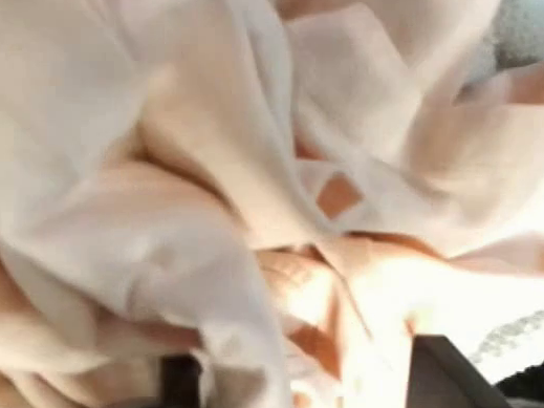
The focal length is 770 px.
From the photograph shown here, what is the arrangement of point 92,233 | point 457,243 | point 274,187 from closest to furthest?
point 92,233, point 274,187, point 457,243

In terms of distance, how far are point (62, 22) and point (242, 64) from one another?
0.035m

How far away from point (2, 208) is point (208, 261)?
0.040 meters

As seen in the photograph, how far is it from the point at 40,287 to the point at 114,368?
22mm

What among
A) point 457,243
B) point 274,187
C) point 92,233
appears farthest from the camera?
point 457,243

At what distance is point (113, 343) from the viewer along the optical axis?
0.472ft

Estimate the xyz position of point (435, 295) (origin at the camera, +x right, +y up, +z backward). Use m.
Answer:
(0.042, -0.024, -0.205)

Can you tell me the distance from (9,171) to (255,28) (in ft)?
0.185

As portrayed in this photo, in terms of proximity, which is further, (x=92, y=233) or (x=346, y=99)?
(x=346, y=99)

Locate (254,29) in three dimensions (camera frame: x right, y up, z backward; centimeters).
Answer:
(-0.4, 3.4, -15.7)

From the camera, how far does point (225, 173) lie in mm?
159

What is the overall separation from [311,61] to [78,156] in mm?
60

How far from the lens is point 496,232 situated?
0.202 meters

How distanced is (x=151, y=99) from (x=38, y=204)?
0.032 metres

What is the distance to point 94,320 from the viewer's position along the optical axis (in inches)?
5.67

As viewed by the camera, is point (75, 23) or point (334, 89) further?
point (334, 89)

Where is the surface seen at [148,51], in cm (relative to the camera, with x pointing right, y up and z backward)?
(-2.4, 2.9, -15.0)

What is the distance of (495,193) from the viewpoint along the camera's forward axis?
0.198 meters

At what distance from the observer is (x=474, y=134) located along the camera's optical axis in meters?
0.199

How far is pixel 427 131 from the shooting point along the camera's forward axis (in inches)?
7.81

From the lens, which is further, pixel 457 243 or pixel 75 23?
pixel 457 243

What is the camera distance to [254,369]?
5.82 inches

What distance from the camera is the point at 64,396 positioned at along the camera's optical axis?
151 millimetres
